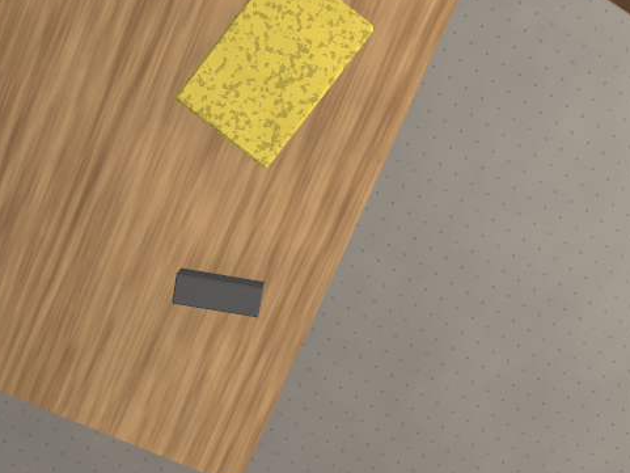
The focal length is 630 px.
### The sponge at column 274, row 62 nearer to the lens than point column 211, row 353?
yes

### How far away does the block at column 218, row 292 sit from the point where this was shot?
41.1 centimetres

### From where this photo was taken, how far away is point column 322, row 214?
42.4 centimetres

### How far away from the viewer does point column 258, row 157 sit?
38.4 centimetres

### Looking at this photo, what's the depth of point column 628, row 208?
42.9 centimetres

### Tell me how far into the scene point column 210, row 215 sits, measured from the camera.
42.2 centimetres

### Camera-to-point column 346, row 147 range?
41.7 centimetres

